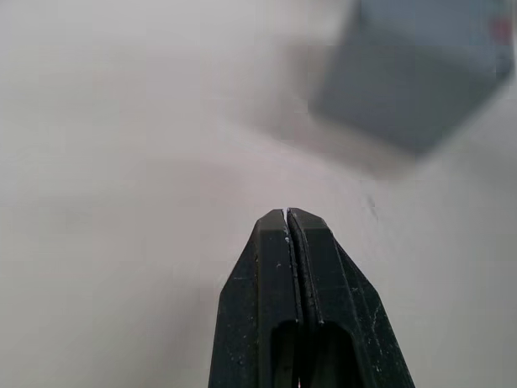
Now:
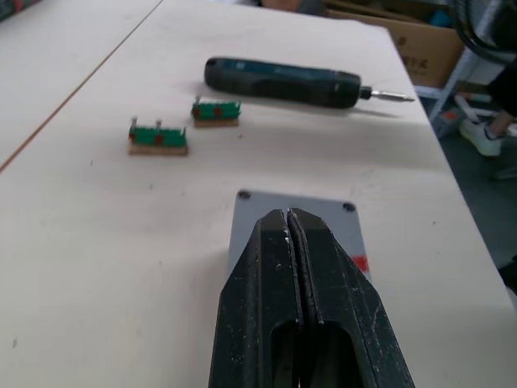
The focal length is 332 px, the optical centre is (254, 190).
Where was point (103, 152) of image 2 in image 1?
out of view
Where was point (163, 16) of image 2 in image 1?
out of view
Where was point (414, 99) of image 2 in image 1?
out of view
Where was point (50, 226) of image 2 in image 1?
out of view
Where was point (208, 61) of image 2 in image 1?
out of view
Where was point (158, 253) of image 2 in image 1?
[255, 22]
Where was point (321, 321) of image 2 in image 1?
on the gripper
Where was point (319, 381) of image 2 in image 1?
on the gripper
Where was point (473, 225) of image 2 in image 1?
out of view
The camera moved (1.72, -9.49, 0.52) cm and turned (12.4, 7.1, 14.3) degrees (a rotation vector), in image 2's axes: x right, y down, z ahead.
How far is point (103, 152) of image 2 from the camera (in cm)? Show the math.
Same point in image 1: out of view, so can't triangulate
Depth ≈ 27.7 cm
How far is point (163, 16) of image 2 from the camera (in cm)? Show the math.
Same point in image 1: out of view, so can't triangulate
Depth ≈ 51.0 cm
